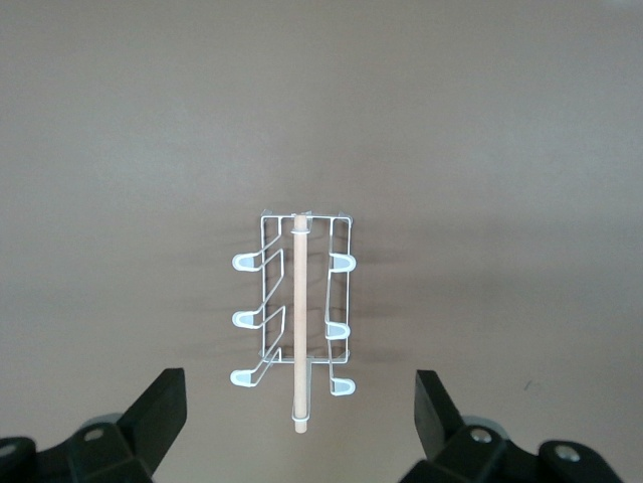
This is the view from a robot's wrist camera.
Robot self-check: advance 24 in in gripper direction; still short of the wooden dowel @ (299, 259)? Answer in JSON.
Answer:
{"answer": false}
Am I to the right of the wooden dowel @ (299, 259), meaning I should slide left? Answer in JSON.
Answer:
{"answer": true}
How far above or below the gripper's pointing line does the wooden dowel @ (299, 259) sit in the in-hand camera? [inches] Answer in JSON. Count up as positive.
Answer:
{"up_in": 1.0}
